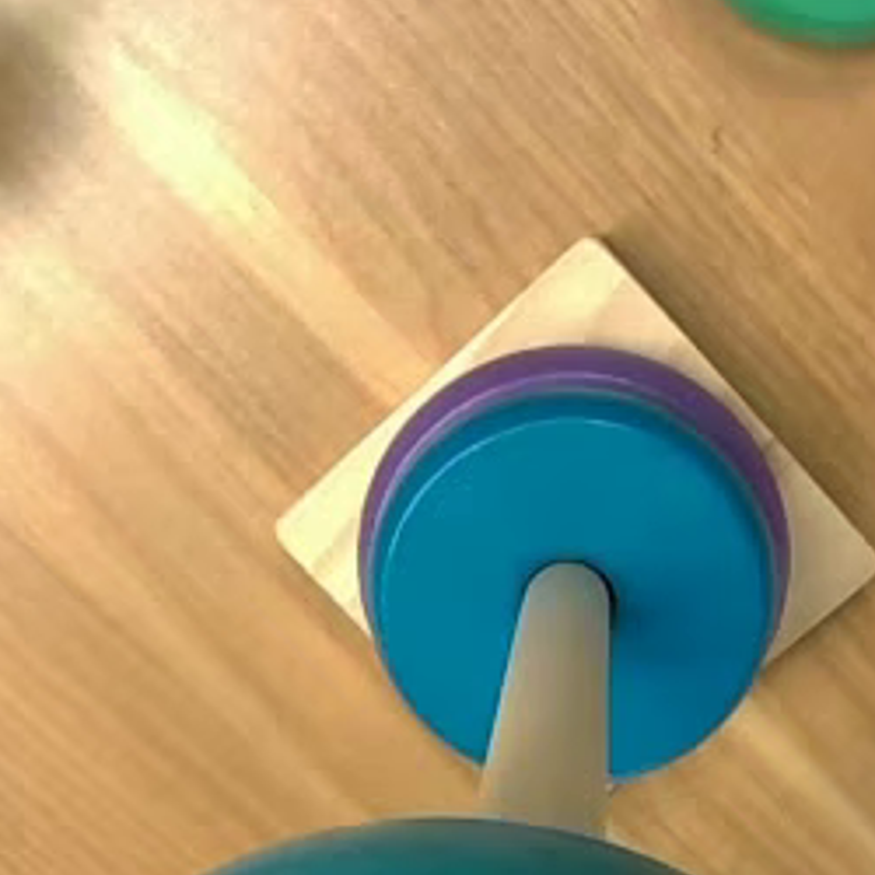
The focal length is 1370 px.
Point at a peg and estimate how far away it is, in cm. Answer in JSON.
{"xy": [554, 705], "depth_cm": 17.1}
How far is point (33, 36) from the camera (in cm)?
26.4
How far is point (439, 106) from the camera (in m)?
0.260
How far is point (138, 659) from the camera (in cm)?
29.4
